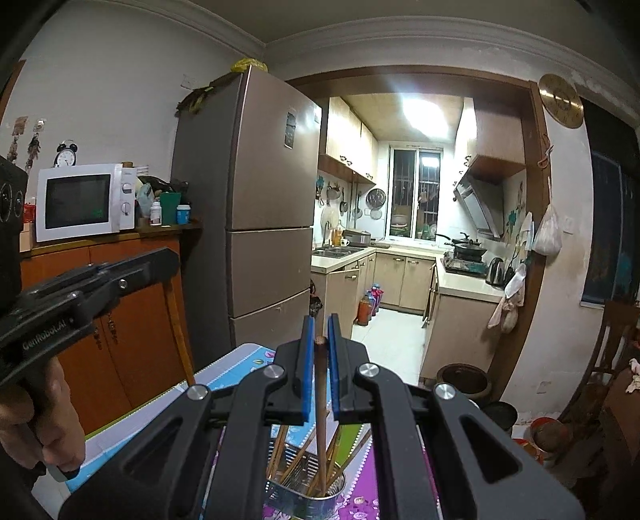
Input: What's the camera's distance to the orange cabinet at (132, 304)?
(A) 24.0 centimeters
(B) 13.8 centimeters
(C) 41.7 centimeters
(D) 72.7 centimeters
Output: (D)
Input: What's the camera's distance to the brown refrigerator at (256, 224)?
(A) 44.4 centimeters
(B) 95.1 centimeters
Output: (B)
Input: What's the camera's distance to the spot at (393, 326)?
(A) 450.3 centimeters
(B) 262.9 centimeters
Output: (B)
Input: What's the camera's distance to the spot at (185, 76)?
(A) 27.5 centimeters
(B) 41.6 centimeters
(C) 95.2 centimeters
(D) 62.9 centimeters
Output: (C)
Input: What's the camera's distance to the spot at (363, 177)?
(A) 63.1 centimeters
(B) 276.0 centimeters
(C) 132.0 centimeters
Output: (B)
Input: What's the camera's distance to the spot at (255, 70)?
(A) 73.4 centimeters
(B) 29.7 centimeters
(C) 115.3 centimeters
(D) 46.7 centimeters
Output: (A)
